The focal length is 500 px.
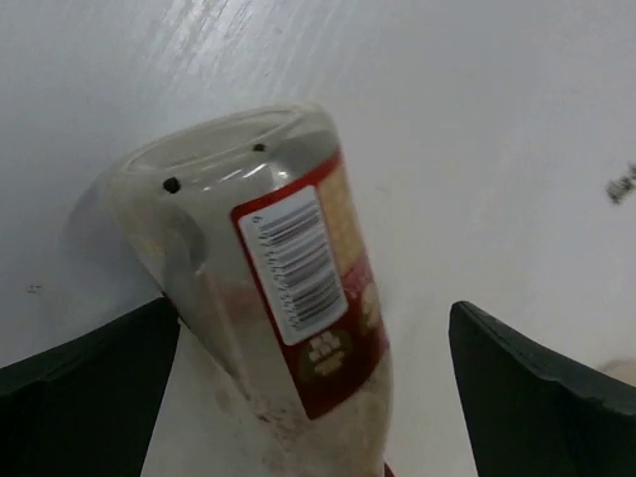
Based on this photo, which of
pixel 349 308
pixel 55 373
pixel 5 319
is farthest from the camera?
pixel 5 319

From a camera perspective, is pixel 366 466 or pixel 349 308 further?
pixel 366 466

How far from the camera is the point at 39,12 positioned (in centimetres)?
12.5

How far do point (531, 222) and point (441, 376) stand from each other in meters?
0.072

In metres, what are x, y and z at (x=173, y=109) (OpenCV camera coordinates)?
(-0.040, -0.036, 0.141)

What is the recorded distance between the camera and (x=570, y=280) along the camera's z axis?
0.701 feet

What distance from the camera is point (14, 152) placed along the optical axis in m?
0.130

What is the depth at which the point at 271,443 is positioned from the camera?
0.126 m

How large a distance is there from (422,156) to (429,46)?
0.036 meters

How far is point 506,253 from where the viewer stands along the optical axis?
197mm

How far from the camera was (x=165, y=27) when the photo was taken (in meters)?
0.135

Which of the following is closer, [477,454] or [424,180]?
[477,454]

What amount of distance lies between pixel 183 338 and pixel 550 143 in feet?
0.502

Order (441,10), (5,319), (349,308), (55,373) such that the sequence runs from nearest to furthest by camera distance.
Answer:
(55,373)
(349,308)
(5,319)
(441,10)

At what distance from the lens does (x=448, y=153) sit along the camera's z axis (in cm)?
17.5

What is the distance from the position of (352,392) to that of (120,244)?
79 millimetres

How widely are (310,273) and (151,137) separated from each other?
0.226 ft

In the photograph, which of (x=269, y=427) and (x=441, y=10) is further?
(x=441, y=10)

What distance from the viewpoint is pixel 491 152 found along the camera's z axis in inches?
7.15

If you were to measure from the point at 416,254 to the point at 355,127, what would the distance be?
0.173ft

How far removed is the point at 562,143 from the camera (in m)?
0.192

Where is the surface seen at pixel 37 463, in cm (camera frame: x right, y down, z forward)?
(-4.5, 3.6, 8.0)

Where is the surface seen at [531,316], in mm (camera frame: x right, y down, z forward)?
(92, 34, 211)
